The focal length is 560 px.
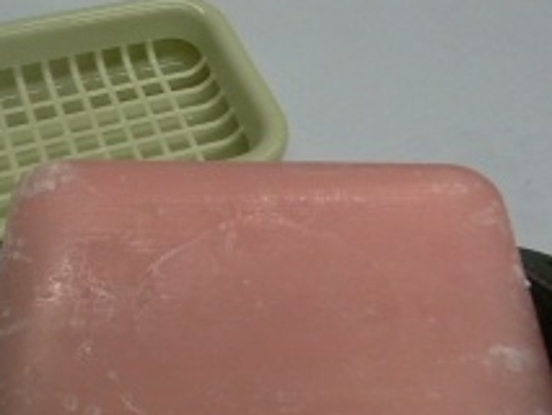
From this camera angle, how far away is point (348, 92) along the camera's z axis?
9.69 inches

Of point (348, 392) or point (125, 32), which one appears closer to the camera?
point (348, 392)

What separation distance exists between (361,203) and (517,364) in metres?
0.029

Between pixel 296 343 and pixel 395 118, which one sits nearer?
pixel 296 343

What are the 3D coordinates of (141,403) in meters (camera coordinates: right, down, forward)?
(-0.016, 0.024, 0.066)

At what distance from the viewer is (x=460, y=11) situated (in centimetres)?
29.4

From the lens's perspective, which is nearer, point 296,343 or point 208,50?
point 296,343

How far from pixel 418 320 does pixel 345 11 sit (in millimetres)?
227

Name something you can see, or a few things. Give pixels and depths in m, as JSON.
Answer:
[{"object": "soap dish", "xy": [71, 110], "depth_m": 0.194}]

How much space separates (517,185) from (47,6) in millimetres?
209

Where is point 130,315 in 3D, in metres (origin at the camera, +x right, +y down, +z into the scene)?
(-0.019, 0.014, 0.071)

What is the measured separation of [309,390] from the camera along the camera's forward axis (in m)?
0.069

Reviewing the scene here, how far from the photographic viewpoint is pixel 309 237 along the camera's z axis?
79mm

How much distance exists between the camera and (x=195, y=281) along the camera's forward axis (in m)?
0.074

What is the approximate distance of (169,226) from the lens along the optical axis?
0.077 metres

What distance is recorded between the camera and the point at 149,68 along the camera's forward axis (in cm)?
20.8

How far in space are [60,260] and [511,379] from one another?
6.0 cm

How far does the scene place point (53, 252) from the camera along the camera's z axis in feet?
0.240
